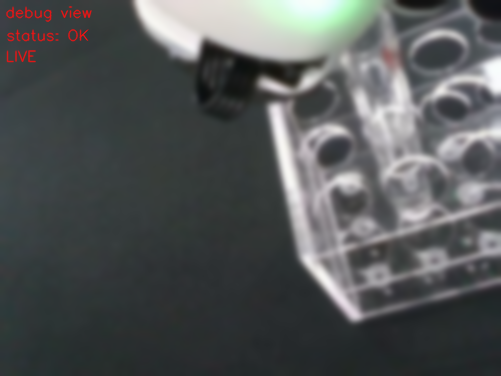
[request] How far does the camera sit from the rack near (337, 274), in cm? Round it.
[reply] 19 centimetres
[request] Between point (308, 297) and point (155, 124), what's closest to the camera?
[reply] Point (308, 297)
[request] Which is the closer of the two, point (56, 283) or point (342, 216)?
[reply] Point (342, 216)
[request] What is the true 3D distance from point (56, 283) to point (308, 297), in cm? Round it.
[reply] 16 centimetres
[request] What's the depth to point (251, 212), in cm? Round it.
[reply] 26 centimetres
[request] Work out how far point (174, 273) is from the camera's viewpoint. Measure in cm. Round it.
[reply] 26 centimetres
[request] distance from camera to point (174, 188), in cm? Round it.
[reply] 29 centimetres
